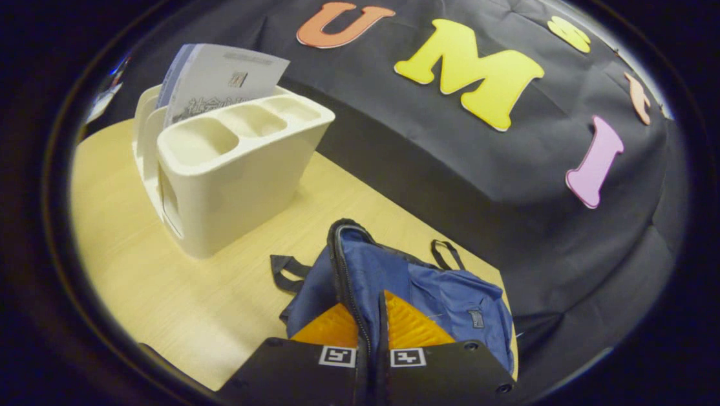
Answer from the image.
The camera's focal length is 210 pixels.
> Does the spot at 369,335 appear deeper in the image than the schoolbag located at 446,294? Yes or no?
No.
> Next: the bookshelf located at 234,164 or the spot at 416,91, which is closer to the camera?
The bookshelf located at 234,164 is closer to the camera.
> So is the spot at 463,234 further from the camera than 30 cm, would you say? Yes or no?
Yes.
